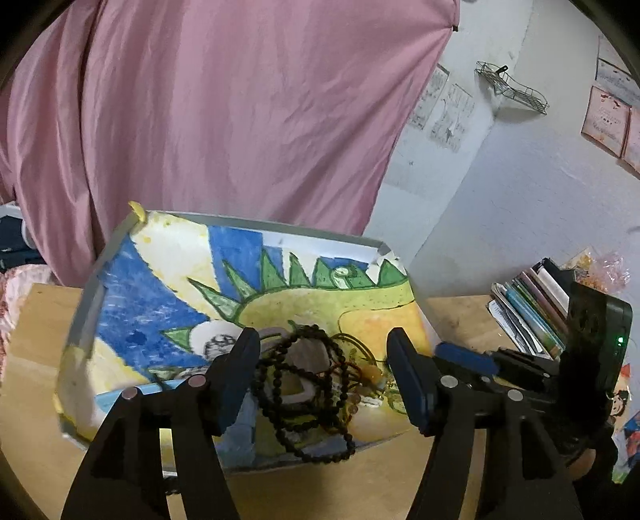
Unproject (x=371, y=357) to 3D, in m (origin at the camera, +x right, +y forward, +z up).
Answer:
(0.050, 0.230, -0.086)

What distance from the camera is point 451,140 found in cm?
79.9

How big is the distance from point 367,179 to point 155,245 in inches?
26.40

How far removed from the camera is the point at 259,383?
13.4cm

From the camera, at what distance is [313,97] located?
51.5 cm

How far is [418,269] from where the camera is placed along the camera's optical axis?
1215 millimetres

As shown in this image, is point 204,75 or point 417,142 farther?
point 417,142

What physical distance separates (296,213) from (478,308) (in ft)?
1.955

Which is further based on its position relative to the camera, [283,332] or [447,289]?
[447,289]

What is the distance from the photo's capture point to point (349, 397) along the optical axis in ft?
0.567

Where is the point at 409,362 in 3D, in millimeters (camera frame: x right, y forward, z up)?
(35, 88, -36)

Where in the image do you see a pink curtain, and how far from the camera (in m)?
(220,113), 0.499 m

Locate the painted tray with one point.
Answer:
[92, 304]

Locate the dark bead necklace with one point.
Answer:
[308, 404]

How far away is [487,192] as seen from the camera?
85.3 centimetres

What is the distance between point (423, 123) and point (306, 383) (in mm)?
924

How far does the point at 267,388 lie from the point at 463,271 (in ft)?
3.574

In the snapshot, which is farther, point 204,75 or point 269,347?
point 204,75

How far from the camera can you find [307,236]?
0.316 meters

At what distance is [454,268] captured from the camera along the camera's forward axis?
1.028m
